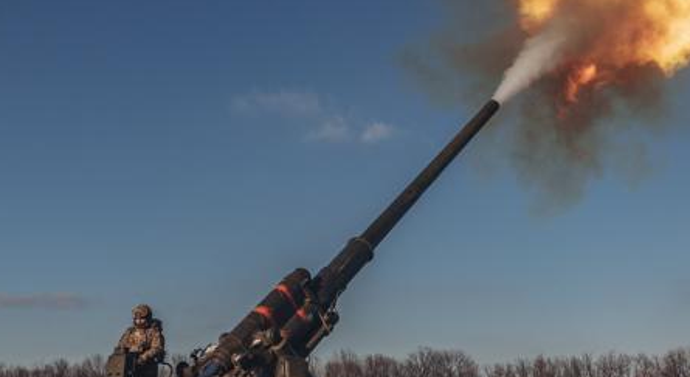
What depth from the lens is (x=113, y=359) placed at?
12618mm

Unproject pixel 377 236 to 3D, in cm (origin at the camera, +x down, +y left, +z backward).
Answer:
(70, -47, -1434)

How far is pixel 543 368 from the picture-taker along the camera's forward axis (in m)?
47.5

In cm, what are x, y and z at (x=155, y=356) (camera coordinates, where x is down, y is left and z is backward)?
(222, 251, -1296)

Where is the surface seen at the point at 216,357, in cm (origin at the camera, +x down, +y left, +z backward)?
(213, 162, -1232)

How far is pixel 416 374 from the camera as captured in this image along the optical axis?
50920 mm

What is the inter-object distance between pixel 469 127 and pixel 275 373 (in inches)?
197

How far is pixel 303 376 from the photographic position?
40.0 feet

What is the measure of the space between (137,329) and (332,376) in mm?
38085

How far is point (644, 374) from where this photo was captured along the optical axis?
4589 cm

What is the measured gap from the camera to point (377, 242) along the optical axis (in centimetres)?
1436

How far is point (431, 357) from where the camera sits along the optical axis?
52.1 meters

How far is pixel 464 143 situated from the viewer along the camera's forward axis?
14937mm

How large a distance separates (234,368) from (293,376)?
75 cm

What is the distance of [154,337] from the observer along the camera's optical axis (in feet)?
43.0
